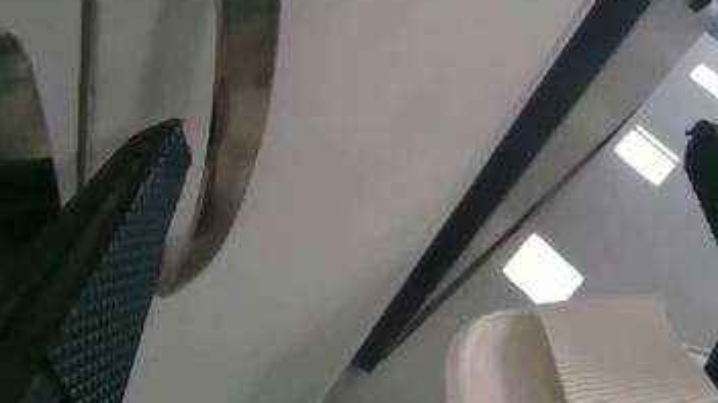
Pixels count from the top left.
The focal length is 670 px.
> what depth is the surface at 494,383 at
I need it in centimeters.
About 35 cm.
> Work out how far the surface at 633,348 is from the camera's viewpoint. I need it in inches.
About 12 in.
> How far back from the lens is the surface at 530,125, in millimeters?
About 558 mm.
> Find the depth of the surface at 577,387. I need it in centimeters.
About 30 cm.
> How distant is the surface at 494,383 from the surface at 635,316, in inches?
About 3 in.
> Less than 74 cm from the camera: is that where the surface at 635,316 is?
Yes.
